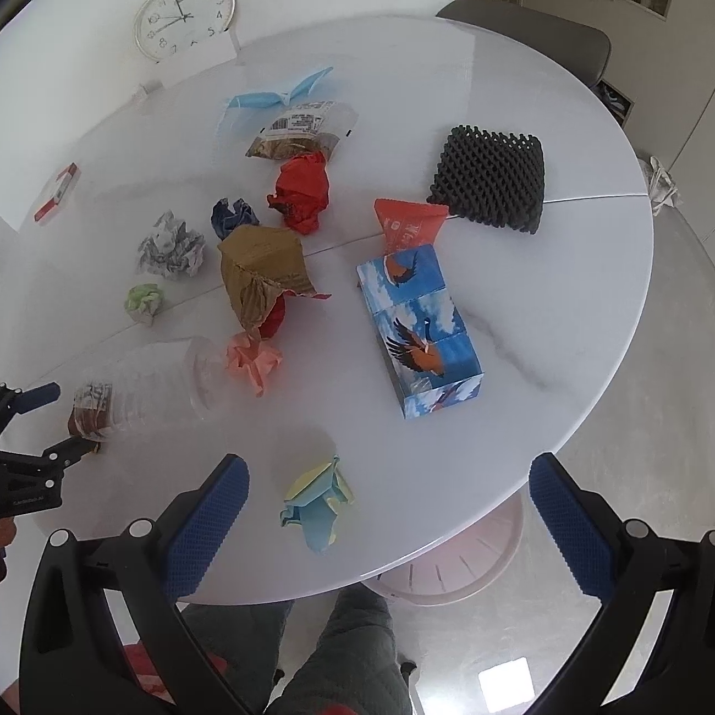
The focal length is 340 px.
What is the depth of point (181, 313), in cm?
25.2
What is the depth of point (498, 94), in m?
0.34
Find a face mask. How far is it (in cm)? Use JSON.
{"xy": [274, 99], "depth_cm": 33.9}
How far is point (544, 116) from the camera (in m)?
0.32
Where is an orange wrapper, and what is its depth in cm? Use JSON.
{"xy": [408, 226], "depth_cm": 22.9}
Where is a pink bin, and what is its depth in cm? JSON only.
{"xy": [461, 561], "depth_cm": 44.8}
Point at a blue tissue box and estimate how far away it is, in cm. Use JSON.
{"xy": [417, 330], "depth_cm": 20.0}
